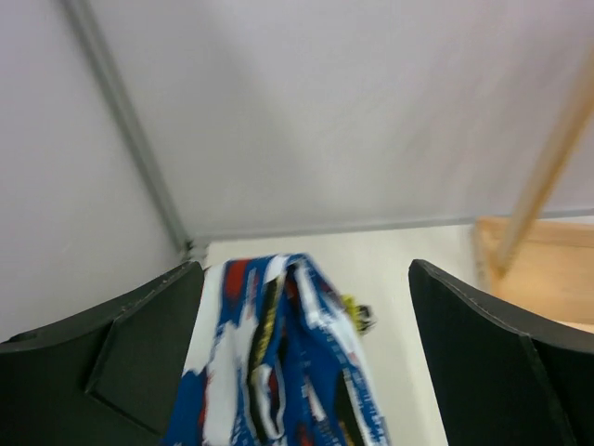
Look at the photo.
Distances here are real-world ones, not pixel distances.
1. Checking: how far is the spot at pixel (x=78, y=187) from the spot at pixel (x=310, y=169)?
around 38.0 cm
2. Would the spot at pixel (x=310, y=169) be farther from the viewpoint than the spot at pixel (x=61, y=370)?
yes
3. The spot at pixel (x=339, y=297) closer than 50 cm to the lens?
yes
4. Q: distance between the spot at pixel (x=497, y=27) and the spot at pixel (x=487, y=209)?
around 38.7 cm
